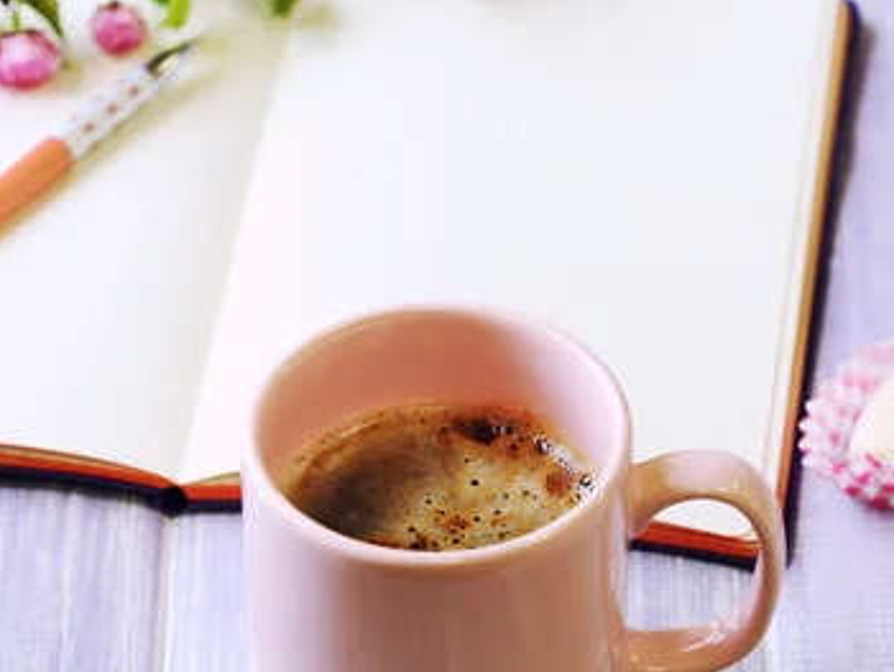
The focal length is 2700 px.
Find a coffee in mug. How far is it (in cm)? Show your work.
Pixel: (438, 476)
Opposite edges: (284, 481), (588, 471)
Size in pixels = sqrt((588 - 284)^2 + (481 - 471)^2) = 304 px
Actual size: about 6.5 cm
Distance from the camera = focal length * actual size / size in pixels = 2700 * 6.5 / 304 = 57.7 cm
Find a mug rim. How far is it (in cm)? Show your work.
Pixel: (438, 558)
Opposite edges: (243, 456), (627, 430)
Size in pixels = sqrt((627 - 243)^2 + (456 - 430)^2) = 385 px
Actual size: about 7.5 cm
Distance from the camera = focal length * actual size / size in pixels = 2700 * 7.5 / 385 = 52.6 cm
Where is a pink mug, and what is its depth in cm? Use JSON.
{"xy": [466, 624], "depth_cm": 52.3}
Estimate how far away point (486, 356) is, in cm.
58.0
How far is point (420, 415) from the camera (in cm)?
59.1
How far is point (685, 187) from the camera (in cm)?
72.2
